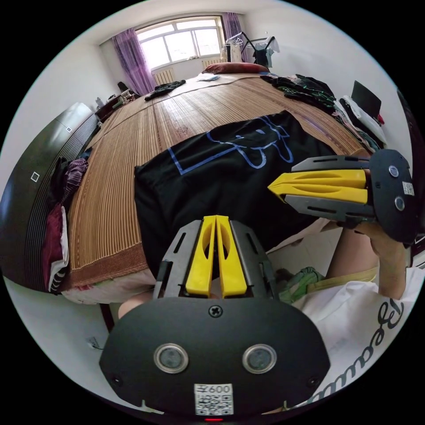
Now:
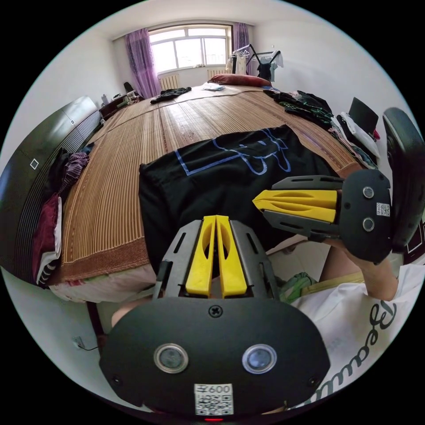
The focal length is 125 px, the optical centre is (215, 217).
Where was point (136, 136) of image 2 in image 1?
[131, 136]
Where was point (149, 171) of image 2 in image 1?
[144, 173]
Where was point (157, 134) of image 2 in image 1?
[152, 132]
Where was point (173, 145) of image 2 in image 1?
[167, 142]
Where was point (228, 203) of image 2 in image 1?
[224, 203]
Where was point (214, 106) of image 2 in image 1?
[209, 97]
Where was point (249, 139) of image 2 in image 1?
[246, 129]
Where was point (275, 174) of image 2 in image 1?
[276, 165]
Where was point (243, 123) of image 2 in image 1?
[240, 112]
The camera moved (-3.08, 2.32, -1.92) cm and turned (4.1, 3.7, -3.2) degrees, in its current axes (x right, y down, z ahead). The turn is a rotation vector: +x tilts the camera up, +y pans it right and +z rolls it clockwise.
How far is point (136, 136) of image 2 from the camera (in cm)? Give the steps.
Same point in image 1: (131, 136)
Lens distortion: too large to triangulate
Estimated depth ≈ 59.3 cm
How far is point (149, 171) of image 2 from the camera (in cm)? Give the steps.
Same point in image 1: (144, 173)
Lens distortion: too large to triangulate
Estimated depth ≈ 39.2 cm
